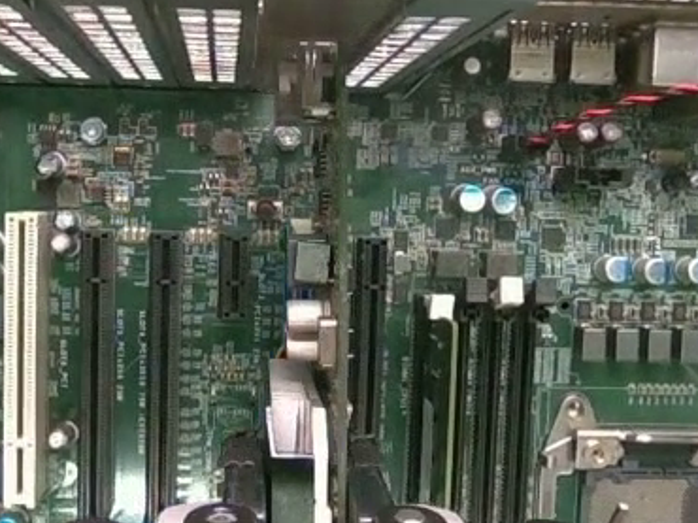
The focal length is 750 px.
The processor socket: less than 60cm from camera? (Y/N)
If something is missing from the image, reply "not visible".
Answer: Y
Depth reading at point (199, 248) in cm? Just the number.
Answer: 22.3
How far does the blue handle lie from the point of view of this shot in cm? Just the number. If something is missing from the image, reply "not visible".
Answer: not visible
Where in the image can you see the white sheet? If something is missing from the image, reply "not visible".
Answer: not visible
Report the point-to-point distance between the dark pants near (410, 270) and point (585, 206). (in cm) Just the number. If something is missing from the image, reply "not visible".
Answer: not visible
